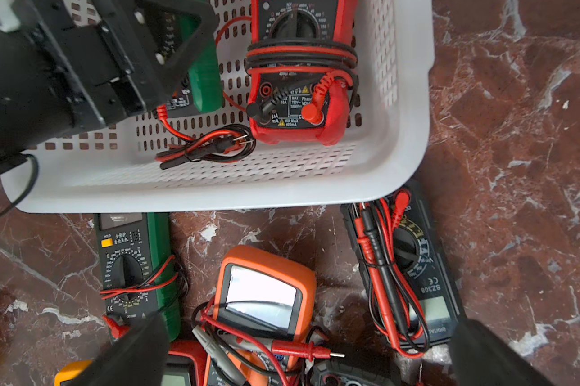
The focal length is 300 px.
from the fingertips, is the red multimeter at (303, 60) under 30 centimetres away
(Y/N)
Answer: Y
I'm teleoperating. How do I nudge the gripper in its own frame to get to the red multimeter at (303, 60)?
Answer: left 0.4 centimetres / up 5.1 centimetres / forward 15.3 centimetres
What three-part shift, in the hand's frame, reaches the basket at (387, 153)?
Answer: right 4.1 centimetres / up 1.8 centimetres / forward 8.2 centimetres
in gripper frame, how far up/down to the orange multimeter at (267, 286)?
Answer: down 10.6 centimetres
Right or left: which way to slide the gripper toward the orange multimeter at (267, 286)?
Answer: left
